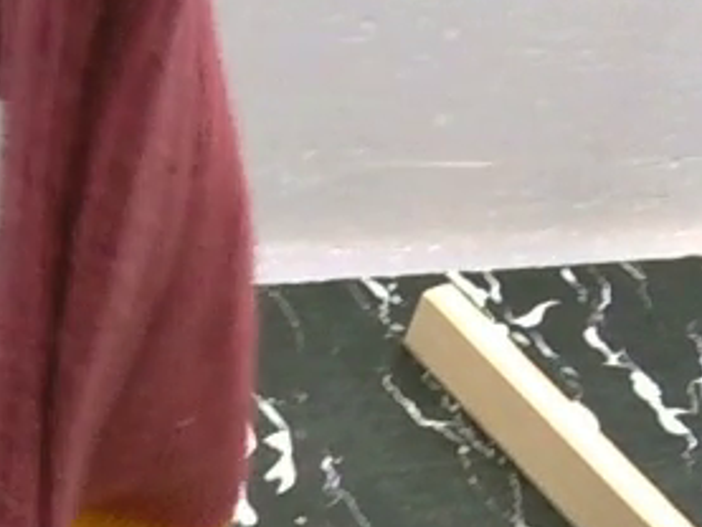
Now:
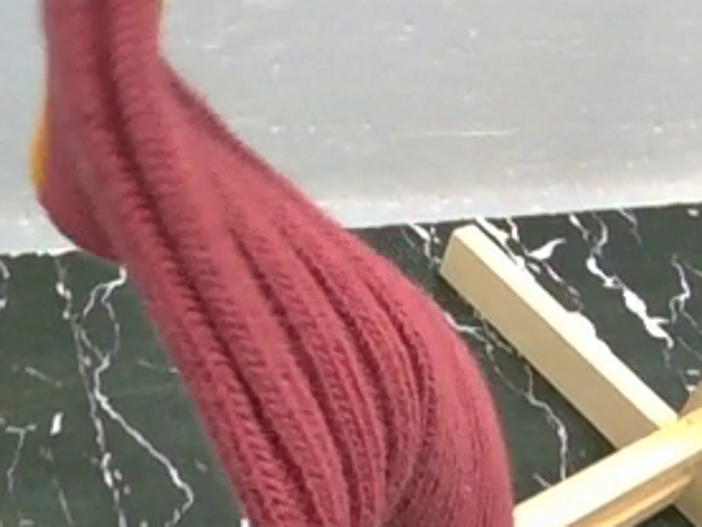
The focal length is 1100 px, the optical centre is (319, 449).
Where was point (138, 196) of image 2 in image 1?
moved
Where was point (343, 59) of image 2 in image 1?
[279, 63]
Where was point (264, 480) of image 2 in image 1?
moved
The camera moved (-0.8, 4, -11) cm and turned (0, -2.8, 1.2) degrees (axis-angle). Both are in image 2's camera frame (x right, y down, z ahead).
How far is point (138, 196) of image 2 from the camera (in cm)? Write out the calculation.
In image 1: it moved, so can't triangulate
Depth by eye: about 9.8 cm
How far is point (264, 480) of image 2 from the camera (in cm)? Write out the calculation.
In image 1: it moved, so can't triangulate
Depth by eye: about 10.6 cm
